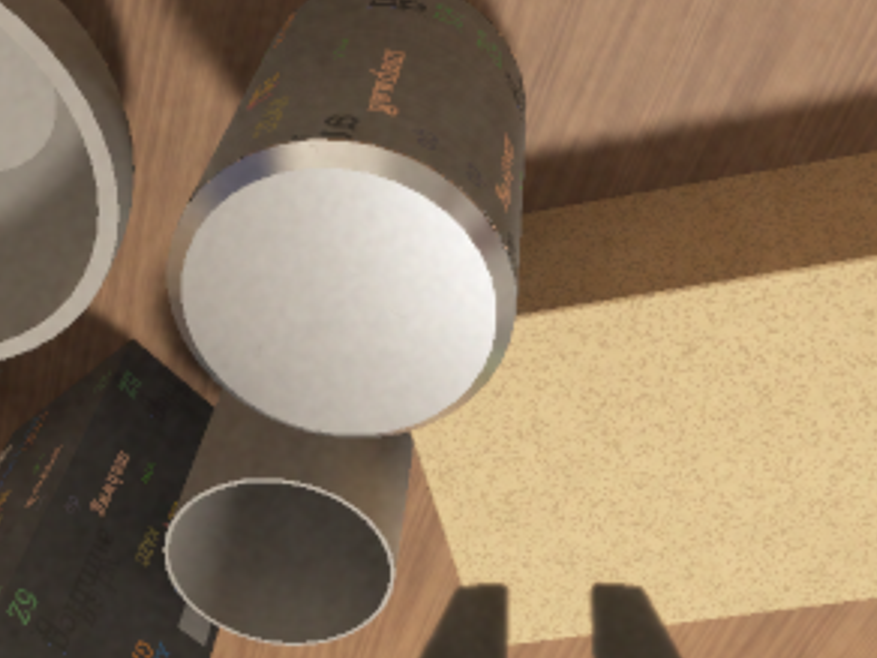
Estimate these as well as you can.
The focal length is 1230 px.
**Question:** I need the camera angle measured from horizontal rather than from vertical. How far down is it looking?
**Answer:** 56 degrees

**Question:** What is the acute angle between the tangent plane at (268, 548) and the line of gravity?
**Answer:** 0 degrees

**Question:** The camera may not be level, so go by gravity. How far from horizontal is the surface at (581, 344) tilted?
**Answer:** 0 degrees

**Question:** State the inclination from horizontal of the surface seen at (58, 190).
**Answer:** 42 degrees

